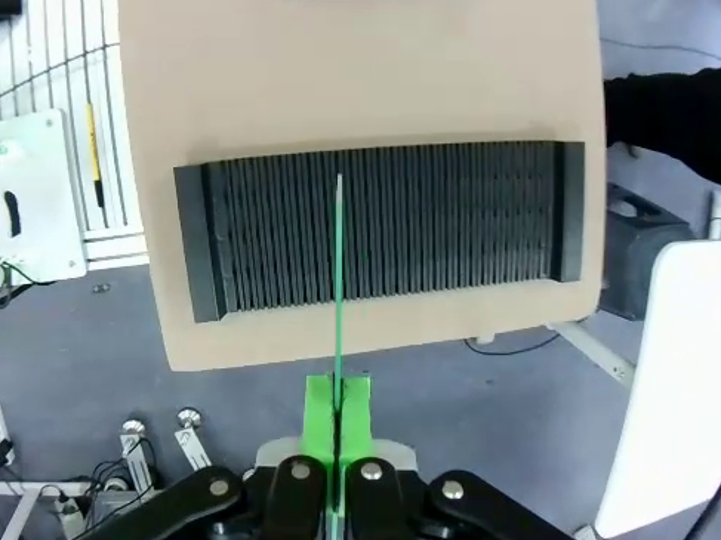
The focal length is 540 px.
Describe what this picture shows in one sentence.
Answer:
A gripper with bright green fingertips holds a thin green piece edge-on in front of a long black ribbed rack on a tan tabletop, with a grey floor and other equipment around it.
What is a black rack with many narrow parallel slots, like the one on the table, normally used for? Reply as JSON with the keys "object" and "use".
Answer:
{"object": "black slotted rack", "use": "holding thin, flat items apart in separate slots"}
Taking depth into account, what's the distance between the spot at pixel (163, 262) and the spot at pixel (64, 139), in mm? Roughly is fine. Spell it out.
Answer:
Two hundred fifty-eight millimetres
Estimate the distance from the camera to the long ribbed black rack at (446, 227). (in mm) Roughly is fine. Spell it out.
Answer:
Six hundred twenty-seven millimetres
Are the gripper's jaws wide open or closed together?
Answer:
Closed together
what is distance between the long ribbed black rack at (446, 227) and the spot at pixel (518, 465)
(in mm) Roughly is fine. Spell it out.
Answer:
One thousand six hundred eighteen millimetres
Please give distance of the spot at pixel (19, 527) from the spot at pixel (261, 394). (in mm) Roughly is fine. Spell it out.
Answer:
Nine hundred ninety-eight millimetres
